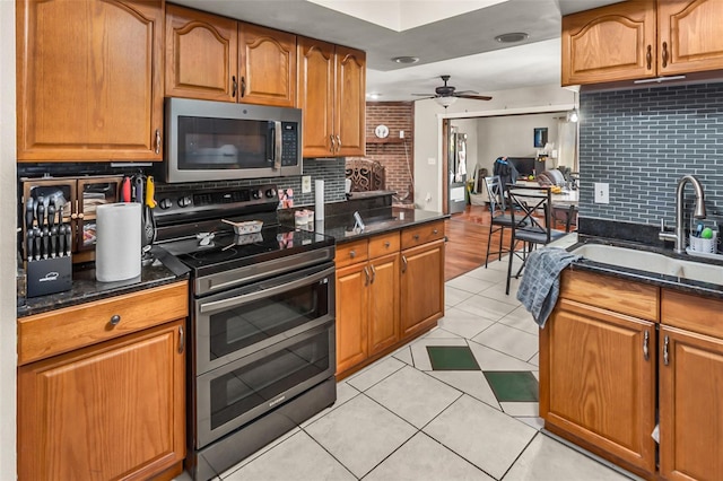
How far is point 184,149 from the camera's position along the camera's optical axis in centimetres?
204

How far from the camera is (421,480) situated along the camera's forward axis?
1818 mm

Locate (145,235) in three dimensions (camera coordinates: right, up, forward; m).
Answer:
(-1.03, 0.02, 2.01)

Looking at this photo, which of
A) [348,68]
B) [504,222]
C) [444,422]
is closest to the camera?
[444,422]

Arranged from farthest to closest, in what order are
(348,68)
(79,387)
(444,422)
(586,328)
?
1. (348,68)
2. (444,422)
3. (586,328)
4. (79,387)

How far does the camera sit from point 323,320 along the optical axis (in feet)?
7.48

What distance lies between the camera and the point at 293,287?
6.79ft

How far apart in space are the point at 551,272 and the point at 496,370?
1.09 m

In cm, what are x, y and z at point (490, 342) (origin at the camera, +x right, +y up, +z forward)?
(98, -77, 319)

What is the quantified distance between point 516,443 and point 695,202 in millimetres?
1474

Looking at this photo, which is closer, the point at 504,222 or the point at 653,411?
the point at 653,411

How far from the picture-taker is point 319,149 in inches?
108

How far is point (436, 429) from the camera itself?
7.09ft

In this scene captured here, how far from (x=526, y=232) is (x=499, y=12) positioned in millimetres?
2412

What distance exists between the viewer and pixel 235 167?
2.24 meters

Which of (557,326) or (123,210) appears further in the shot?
(557,326)

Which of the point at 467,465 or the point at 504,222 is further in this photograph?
the point at 504,222

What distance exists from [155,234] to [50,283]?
0.68 metres

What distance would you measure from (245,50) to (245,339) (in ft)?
5.07

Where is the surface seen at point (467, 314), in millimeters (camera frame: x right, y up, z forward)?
(937, -656, 3734)

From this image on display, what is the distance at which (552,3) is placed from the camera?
2107 mm

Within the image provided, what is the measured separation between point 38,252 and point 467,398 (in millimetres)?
2175

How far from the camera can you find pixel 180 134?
202 cm
